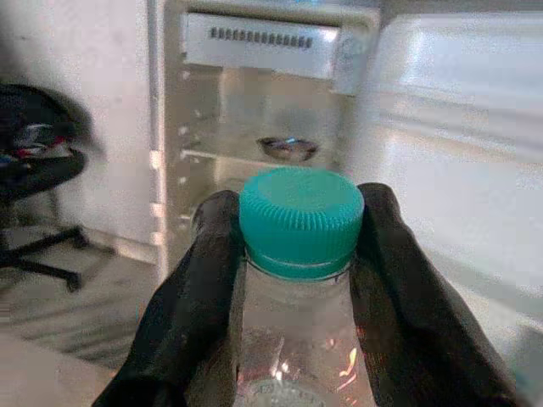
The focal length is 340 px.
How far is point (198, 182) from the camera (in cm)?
86.2
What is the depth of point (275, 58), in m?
0.629
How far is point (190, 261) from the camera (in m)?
0.069
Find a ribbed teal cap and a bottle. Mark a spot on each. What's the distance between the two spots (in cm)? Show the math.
Ribbed teal cap: at (300, 214), depth: about 7.2 cm
Bottle: at (300, 359), depth: about 10.6 cm
Difference across the image: about 4.7 cm
Depth difference = 10.6 - 7.2 = 3.4 cm
Distance = sqrt(difference across the image^2 + depth difference^2) = sqrt(4.7^2 + 3.4^2) = 5.8 cm
